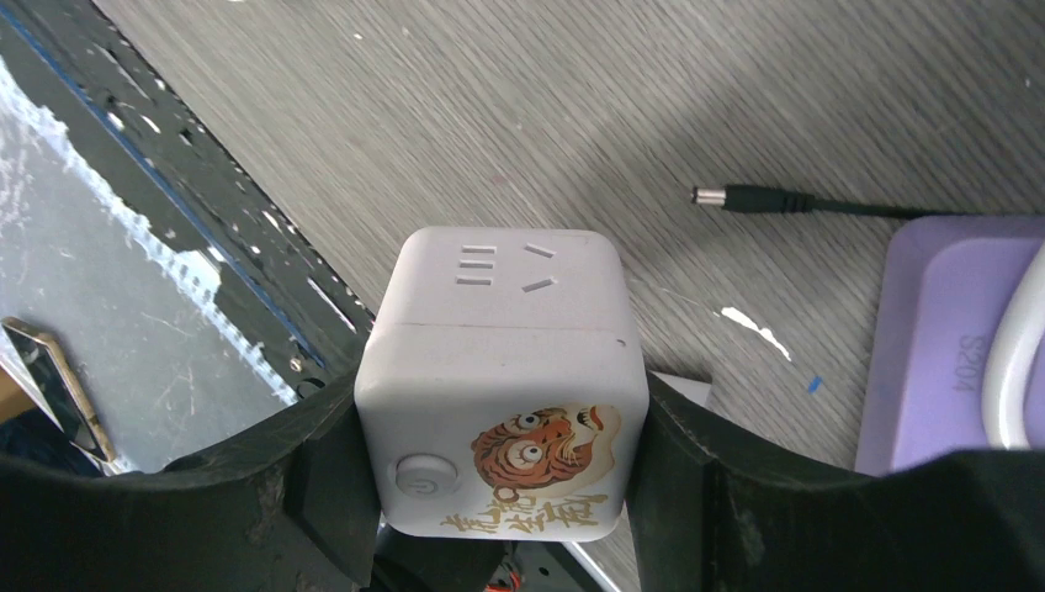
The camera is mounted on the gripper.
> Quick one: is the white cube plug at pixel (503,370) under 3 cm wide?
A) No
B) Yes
A) No
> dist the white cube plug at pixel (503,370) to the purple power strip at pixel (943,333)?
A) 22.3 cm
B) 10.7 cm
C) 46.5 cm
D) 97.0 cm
B) 10.7 cm
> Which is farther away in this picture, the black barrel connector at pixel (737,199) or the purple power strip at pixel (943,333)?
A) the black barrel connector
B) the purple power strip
A) the black barrel connector
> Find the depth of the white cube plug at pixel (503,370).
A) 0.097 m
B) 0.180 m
A) 0.097 m
